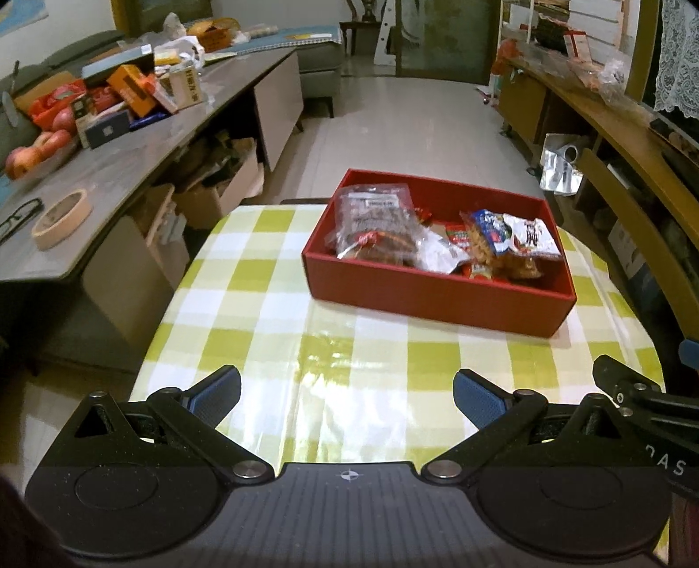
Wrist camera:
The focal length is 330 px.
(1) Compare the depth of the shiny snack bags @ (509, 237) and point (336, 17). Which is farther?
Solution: My answer is point (336, 17).
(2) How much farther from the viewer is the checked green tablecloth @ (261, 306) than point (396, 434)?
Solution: Something like 10.2 centimeters.
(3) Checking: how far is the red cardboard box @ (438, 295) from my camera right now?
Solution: It's 31.7 centimeters away.
